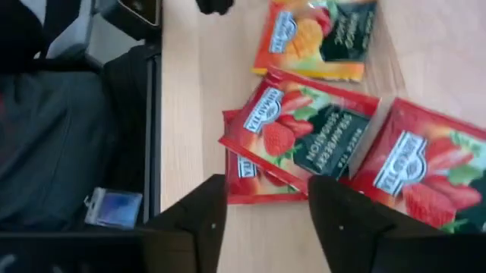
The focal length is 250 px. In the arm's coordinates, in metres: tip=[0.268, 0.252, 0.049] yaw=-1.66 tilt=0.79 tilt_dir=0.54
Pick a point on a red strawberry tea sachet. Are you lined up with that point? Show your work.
Red strawberry tea sachet: pixel (255, 188)
Spot straight below the gripper: (294, 184)
Gap right in the image: about -0.027 m
Gap up in the image: about -0.001 m
Image right, in the arm's axes = (cos(yaw), sin(yaw)) = (cos(-1.66), sin(-1.66)) = (-0.089, -0.996)
Image up, in the arm's axes = (-sin(yaw), cos(yaw)) = (0.996, -0.089)
Move = gap right * image right + gap up * image up = -0.027 * (-0.089, -0.996) + (-0.001) * (0.996, -0.089) = (0.001, 0.027) m
New position = tip + move = (0.268, 0.252) + (0.001, 0.027) = (0.269, 0.279) m
Length of the move = sqrt(0.001^2 + 0.027^2) = 0.027 m
Lined up (within 0.02 m)? 0.027 >= 0.02, so no
